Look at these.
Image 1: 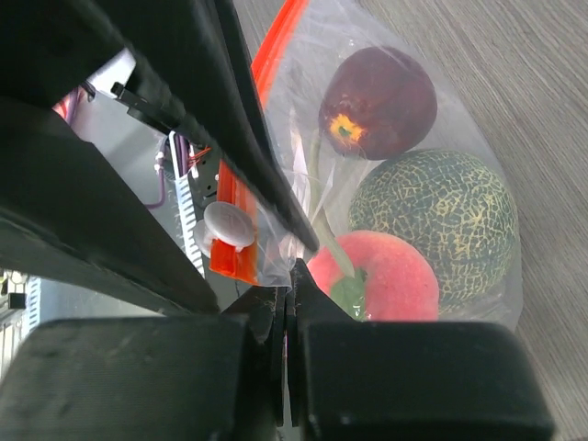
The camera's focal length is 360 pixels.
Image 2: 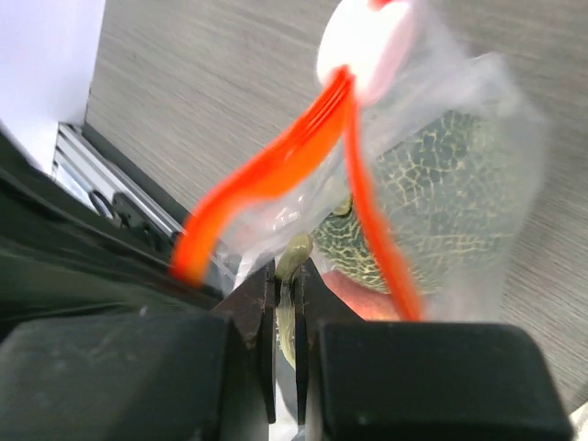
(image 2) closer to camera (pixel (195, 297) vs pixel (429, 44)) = pixel (195, 297)
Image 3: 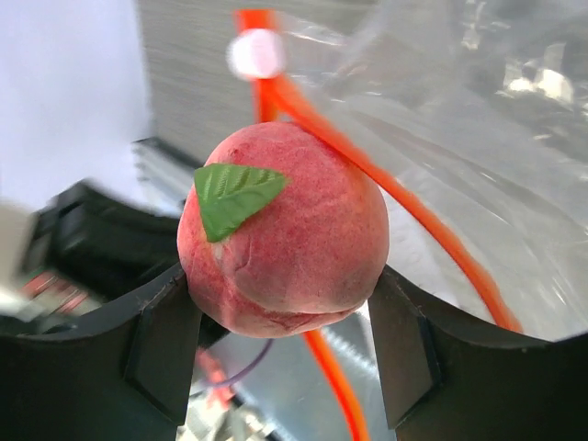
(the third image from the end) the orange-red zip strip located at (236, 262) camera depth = 100 mm
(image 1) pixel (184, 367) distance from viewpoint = 32 mm
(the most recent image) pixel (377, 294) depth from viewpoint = 127 mm
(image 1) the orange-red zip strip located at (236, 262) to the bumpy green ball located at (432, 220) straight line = 158 mm
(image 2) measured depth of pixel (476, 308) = 251 mm
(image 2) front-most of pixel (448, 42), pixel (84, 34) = pixel (448, 42)
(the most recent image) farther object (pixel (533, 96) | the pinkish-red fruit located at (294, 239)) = pixel (533, 96)
